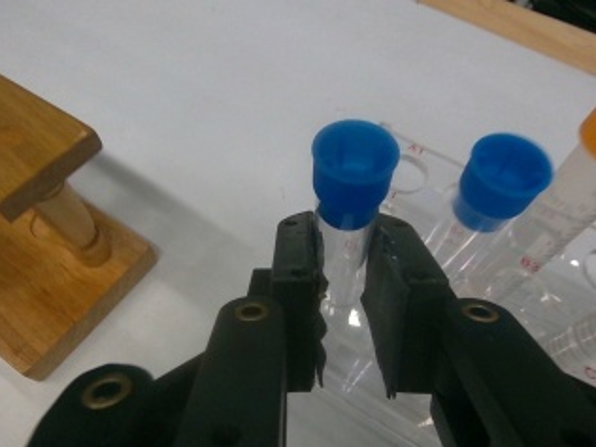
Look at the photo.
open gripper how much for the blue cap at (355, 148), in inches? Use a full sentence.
To fit around the blue cap at (355, 148), the fingers should spread 0.5 inches.

